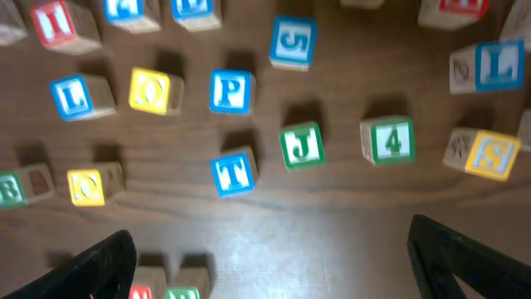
Query: Gust hitting the red-lettered cube at x=65, y=24 on its centre-facing side: would it move right or left in the photo?
Result: left
Query: Fill the blank with right or left so the sentence is correct for the camera view: 'The gripper is not to the ___ of the yellow block at x=496, y=146.'
Result: right
Query: To guard the small wooden cube at x=26, y=183 against a sideways collision with the yellow block at x=496, y=146, on which side of the small wooden cube at x=26, y=183 should a bumper go, right or left?
Result: right
Query: Is the red-lettered cube at x=65, y=24 closest to the left or right edge of the photo?
Result: left
